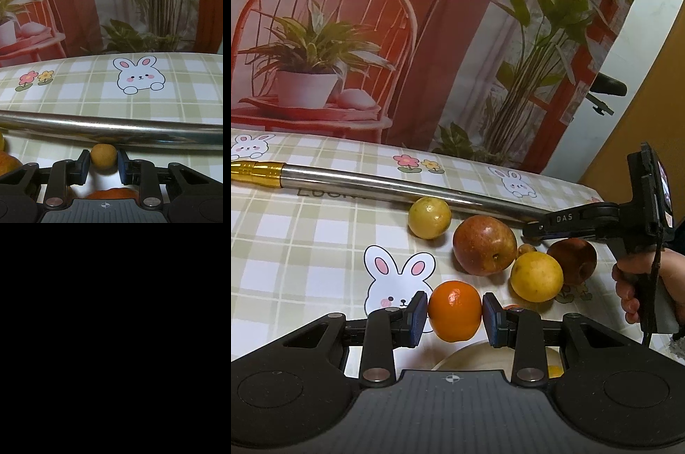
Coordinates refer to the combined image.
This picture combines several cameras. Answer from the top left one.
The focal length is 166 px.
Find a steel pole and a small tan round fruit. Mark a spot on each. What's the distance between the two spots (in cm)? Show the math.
Steel pole: at (111, 129), depth ≈ 16.9 cm
Small tan round fruit: at (103, 156), depth ≈ 13.7 cm
Offset across the image ≈ 2.2 cm
Depth offset = 16.9 − 13.7 = 3.2 cm
Straight-line distance = √(offset across the image² + depth offset²) = √(2.2² + 3.2²) = 3.9 cm
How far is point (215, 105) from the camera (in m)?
0.194
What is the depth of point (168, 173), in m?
0.085
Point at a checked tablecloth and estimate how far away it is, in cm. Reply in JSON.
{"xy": [89, 83], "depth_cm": 25.6}
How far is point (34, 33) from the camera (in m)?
0.453
